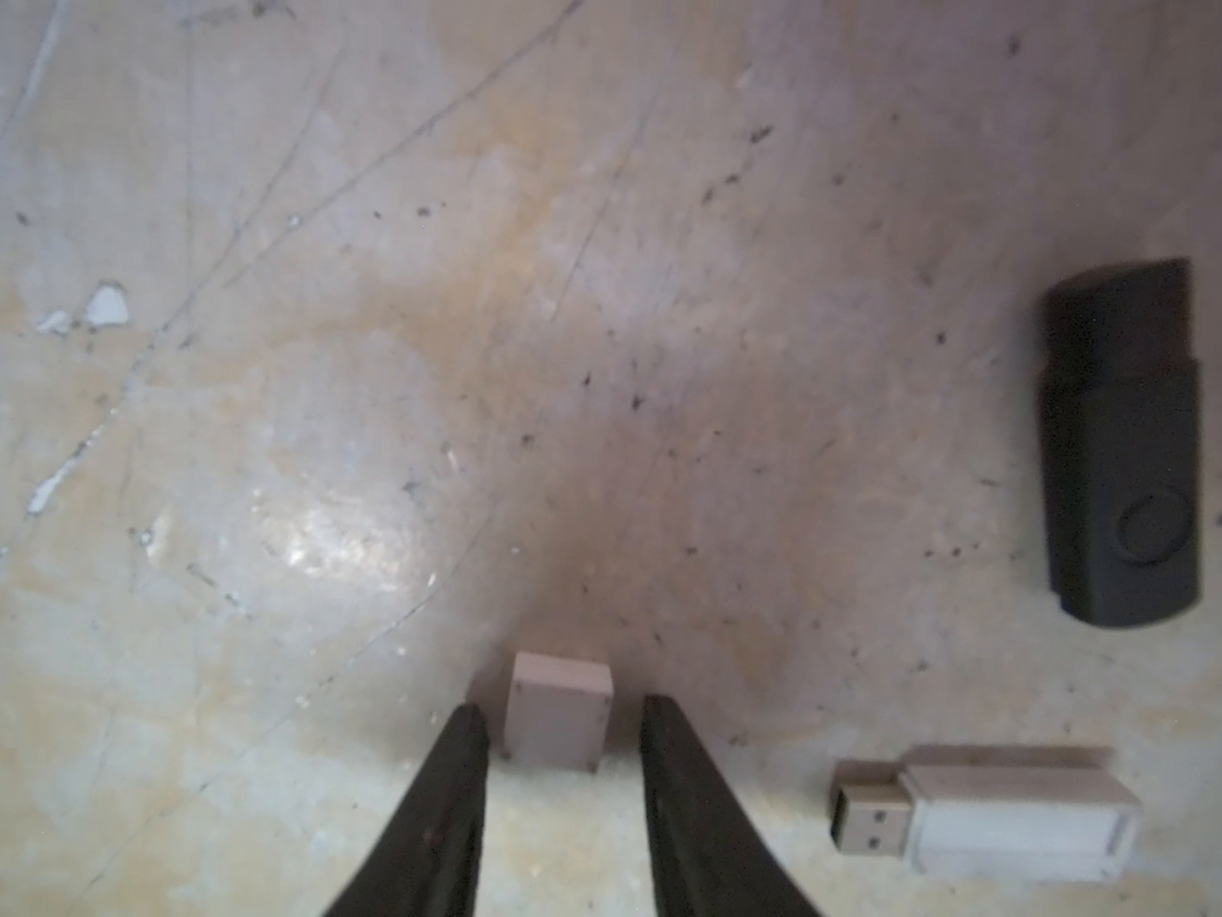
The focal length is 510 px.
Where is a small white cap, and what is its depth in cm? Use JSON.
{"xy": [559, 700], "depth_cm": 9.0}
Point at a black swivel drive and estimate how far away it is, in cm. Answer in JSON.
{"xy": [1122, 459], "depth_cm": 7.9}
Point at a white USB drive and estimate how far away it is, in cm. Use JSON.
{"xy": [1009, 812], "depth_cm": 9.6}
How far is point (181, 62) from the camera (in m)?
0.073
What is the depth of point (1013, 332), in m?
0.083
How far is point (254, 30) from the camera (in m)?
0.072
